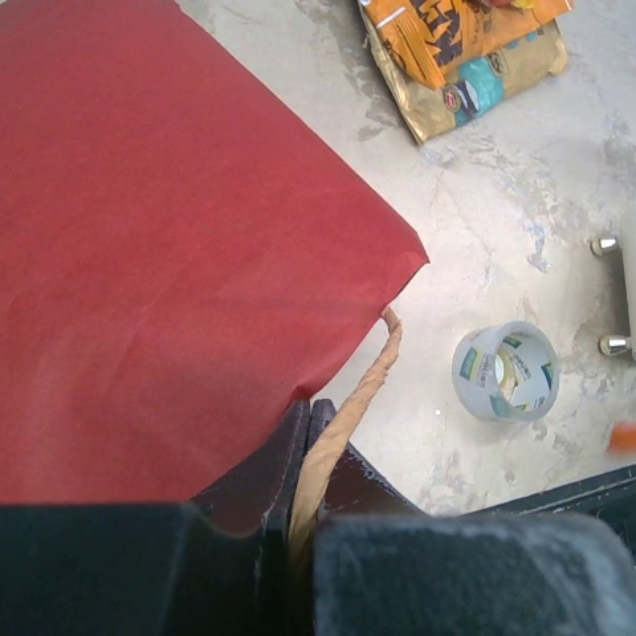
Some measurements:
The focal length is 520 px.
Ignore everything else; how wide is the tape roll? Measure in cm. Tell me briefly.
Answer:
10.4 centimetres
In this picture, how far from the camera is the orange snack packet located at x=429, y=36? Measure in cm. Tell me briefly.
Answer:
Around 47.2 centimetres.
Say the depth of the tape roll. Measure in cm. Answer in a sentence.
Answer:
It's about 52.2 centimetres away.
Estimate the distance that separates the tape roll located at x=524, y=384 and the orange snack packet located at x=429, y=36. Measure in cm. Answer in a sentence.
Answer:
I'd say 34.7 centimetres.
